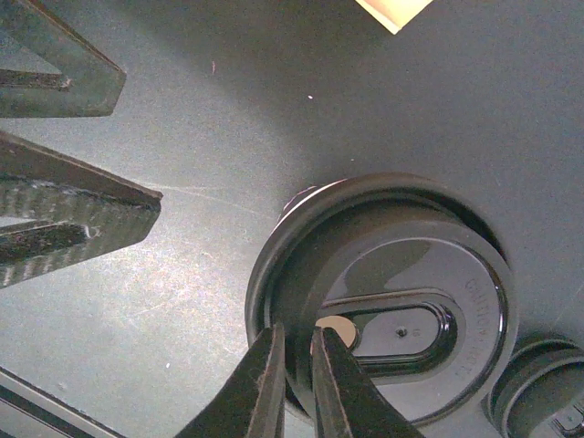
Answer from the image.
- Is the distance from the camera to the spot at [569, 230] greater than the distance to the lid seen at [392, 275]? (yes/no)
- yes
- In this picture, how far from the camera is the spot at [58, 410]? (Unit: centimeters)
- 24.7 centimeters
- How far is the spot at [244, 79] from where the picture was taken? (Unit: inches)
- 8.5 inches
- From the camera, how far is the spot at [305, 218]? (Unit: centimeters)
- 10.1 centimeters
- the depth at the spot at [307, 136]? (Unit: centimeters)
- 22.6 centimeters
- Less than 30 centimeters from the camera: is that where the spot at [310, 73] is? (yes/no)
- yes
